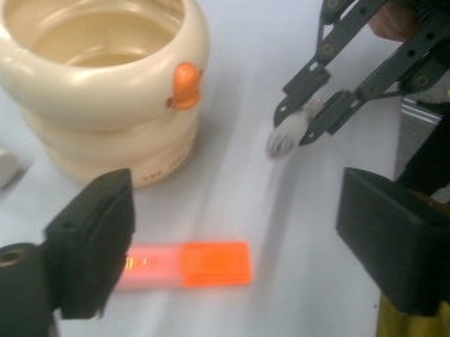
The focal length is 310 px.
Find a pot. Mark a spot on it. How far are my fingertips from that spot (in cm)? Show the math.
Where the fingertips would meet: at (232, 188), depth: about 11.4 cm
Pot: at (97, 84), depth: about 12.0 cm
Ahead = object depth - fingertip depth = 12.0 - 11.4 = 0.6 cm
Right of the fingertips: about -5.3 cm
Down from the fingertips: about -4.1 cm
Total distance = sqrt(ahead^2 + right^2 + down^2) = sqrt(0.6^2 + (-5.3)^2 + (-4.1)^2) = 6.7 cm
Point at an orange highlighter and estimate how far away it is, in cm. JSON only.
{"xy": [189, 266], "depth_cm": 17.0}
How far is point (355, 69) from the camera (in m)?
0.283
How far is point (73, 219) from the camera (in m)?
0.069
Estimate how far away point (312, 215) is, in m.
0.209
